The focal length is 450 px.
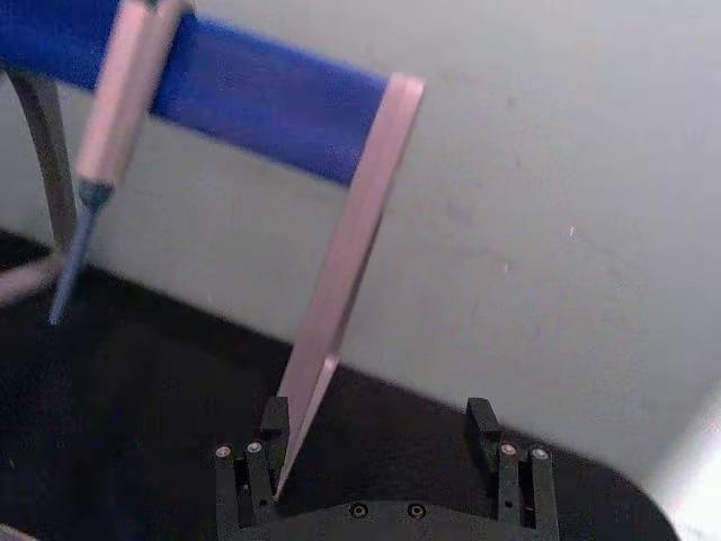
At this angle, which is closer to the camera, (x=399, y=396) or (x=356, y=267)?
(x=356, y=267)

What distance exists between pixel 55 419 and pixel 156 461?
2.97 inches

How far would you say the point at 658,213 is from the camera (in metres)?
0.361

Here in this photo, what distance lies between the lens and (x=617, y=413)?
0.427m

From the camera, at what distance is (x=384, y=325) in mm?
435

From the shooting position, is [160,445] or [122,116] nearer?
[122,116]

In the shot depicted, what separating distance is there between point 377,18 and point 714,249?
1.092 ft

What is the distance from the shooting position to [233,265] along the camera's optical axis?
0.444m

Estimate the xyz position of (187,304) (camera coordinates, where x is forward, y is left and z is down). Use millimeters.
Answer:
(459, 177, 35)

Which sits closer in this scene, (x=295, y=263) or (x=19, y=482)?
(x=19, y=482)

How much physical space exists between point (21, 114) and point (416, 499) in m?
0.506

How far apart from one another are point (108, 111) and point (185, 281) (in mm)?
239

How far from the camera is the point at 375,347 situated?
44.5 centimetres

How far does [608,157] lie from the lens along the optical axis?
0.352 meters

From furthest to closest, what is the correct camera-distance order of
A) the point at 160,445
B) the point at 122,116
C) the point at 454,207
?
the point at 454,207 → the point at 160,445 → the point at 122,116

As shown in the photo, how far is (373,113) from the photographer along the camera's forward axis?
0.842 feet

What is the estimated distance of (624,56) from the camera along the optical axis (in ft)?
1.072

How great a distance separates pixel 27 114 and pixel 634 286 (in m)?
0.523

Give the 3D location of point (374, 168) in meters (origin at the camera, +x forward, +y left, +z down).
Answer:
(0.257, -0.010, -0.059)

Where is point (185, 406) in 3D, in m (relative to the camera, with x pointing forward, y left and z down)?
(0.345, 0.135, 0.106)

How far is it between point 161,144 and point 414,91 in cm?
26.8

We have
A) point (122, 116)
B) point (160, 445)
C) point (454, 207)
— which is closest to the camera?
point (122, 116)

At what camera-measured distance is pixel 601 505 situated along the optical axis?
392mm
